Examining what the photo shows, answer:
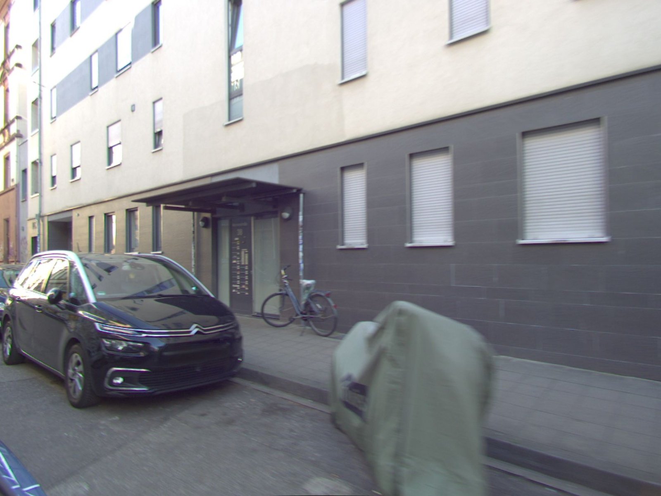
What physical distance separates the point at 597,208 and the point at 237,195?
20.4 feet

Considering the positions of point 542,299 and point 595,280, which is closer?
point 595,280

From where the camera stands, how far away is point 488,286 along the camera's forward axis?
218 inches

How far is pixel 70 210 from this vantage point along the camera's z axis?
16100 millimetres

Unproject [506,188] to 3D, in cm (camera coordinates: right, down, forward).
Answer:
(229, -75, 541)

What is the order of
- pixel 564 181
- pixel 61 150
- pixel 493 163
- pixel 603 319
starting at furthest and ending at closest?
pixel 61 150
pixel 493 163
pixel 564 181
pixel 603 319

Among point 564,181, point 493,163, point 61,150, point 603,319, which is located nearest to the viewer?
point 603,319

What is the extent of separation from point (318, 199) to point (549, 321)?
4.17 m

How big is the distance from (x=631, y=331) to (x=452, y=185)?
2.74 meters

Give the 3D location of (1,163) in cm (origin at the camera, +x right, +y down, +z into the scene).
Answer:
(-1920, -482, 2375)

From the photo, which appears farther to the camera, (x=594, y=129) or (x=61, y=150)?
(x=61, y=150)

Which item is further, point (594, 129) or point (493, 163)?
point (493, 163)

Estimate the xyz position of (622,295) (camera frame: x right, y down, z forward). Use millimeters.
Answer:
(3236, 509, 4612)

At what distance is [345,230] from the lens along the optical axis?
286 inches

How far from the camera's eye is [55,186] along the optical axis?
1736 centimetres

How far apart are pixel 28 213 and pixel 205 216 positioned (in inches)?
605

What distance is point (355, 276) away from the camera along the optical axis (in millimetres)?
6969

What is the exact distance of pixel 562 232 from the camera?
511 centimetres

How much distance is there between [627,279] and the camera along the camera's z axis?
4.63m

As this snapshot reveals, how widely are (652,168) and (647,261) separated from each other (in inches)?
38.1

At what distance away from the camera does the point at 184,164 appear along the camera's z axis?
417 inches

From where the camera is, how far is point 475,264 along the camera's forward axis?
224 inches

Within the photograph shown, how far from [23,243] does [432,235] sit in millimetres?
22468
